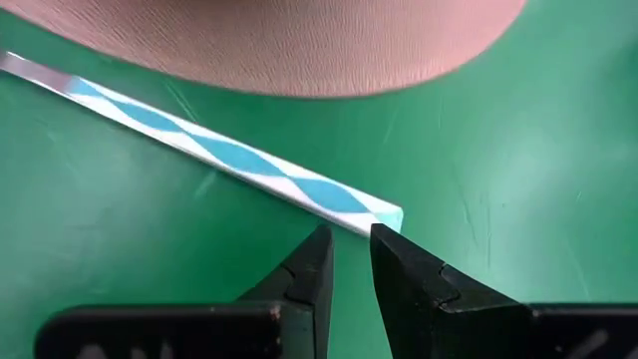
more distant: the spot at (506, 329) or the spot at (404, 115):
The spot at (404, 115).
the spot at (92, 269) depth value:
10 cm.
larger camera distance the spot at (365, 252) or the spot at (546, 89):
The spot at (546, 89).
depth to the spot at (107, 179):
10 cm.
distance camera to the spot at (211, 160):
11 cm.
measured distance the spot at (506, 329) to the spot at (404, 115):
12 cm.
